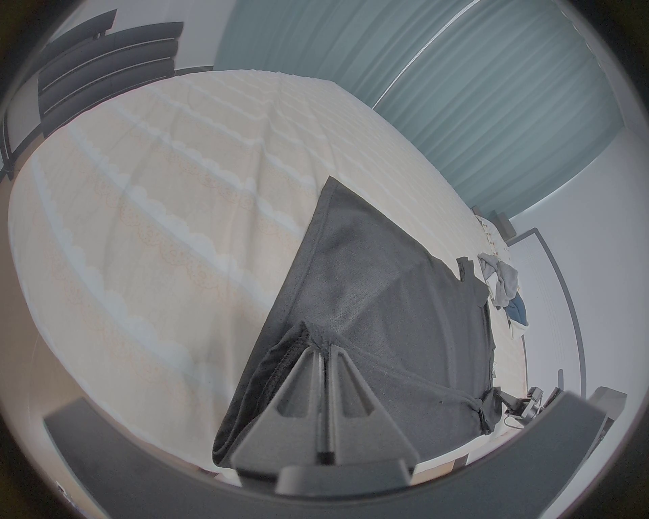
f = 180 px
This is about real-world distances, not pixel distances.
How far is the spot at 277,111 from the spot at 247,140?
~15.0 centimetres
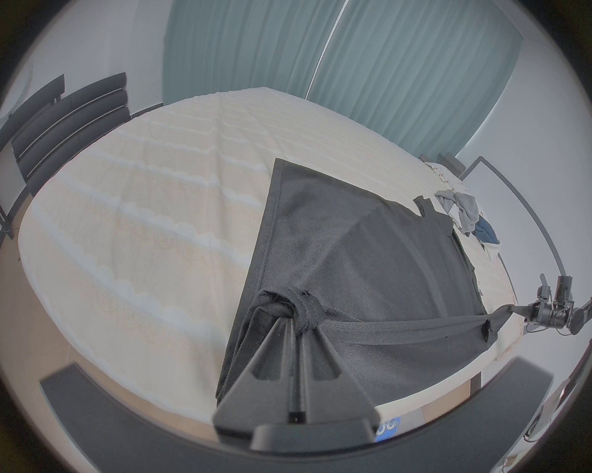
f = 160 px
How far is the spot at 228,206 from the spot at 332,106?
~154.4 centimetres
